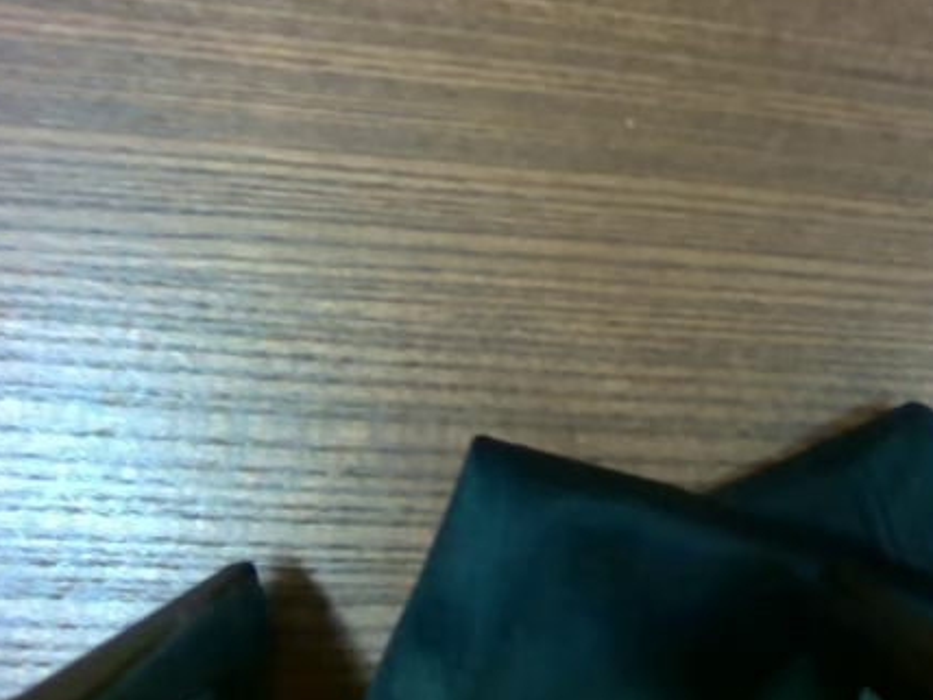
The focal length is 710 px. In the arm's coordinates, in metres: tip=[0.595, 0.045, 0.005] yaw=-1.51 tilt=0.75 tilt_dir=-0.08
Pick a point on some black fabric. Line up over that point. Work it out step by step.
Black fabric: at (635, 607)
Spot straight below the gripper: (531, 594)
Gap right in the picture ≈ 0.016 m
Gap up in the picture ≈ -0.002 m
Picture right, in the arm's axes = (cos(yaw), sin(yaw)) = (cos(-1.51), sin(-1.51)) = (0.061, -0.998)
Picture up, in the arm's axes = (-sin(yaw), cos(yaw)) = (0.998, 0.061)
Move = gap right · picture right + gap up · picture up = 0.016 · (0.061, -0.998) + (-0.002) · (0.998, 0.061) = (-0.001, -0.016) m
Goal = tip + move = (0.595, 0.045) + (-0.001, -0.016) = (0.594, 0.029) m
Length of the move = √((-0.001)² + (-0.016)²) = 0.016 m
Lined up already (within 0.02 m)? 0.016 < 0.02, so yes
